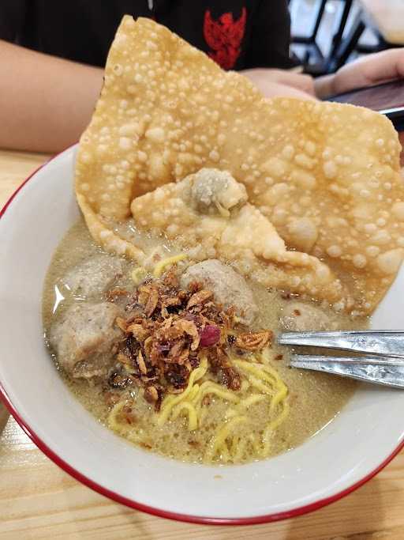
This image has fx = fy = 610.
The real width of the meatball at column 86, row 338 is roughly 3.2 centimetres.
Physically, the fried wonton cracker at column 232, row 233 is about 10.6 centimetres in length.
By my estimate, the meatball at column 86, row 338 is 24.5 centimetres from the camera.
The direct distance between the meatball at column 86, row 338 and the fried wonton cracker at column 232, row 233 works out to 8.6 centimetres.
